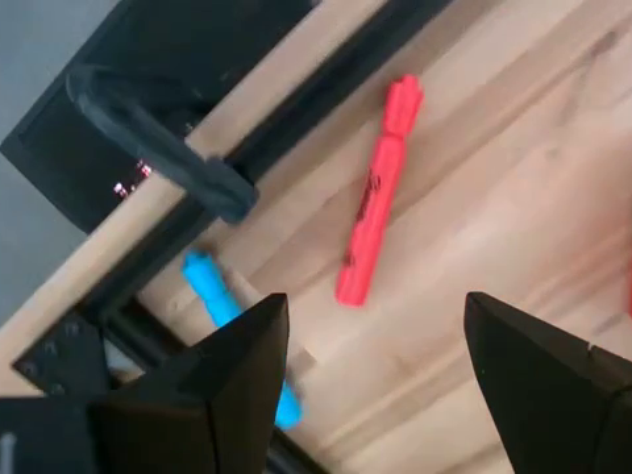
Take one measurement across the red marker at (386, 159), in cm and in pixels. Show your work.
Physical span ≈ 12.5 cm
Opposite edges: (346, 304), (410, 75)
Apparent span = √((410 - 346)² + (304 - 75)²) = 238 px
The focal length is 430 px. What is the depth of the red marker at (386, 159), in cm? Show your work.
Depth = focal length × physical span / apparent span = 430 × 12.5 / 238 = 22.6 cm
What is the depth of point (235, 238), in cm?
24.7
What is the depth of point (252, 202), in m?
0.215
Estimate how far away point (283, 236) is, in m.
0.245
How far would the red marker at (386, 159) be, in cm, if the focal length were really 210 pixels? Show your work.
Depth = focal length × physical span / apparent span = 210 × 12.5 / 238 = 11.0 cm
